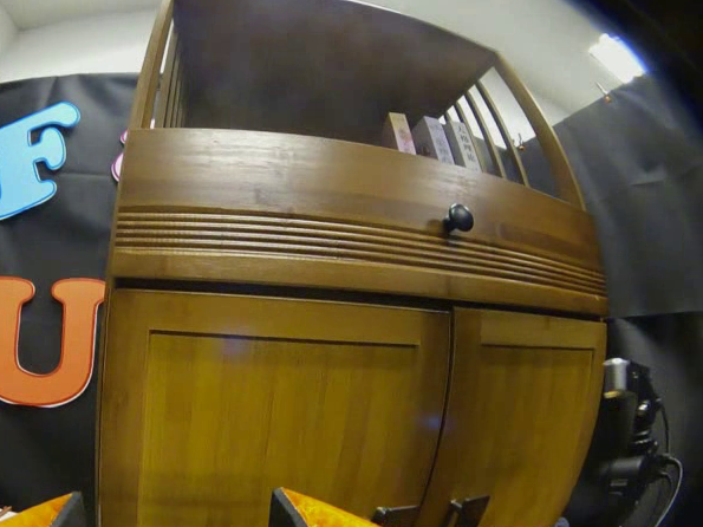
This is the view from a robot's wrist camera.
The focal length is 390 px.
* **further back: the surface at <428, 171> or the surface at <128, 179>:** surface at <428, 171>
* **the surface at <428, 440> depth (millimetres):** 281
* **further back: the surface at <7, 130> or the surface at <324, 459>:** surface at <7, 130>
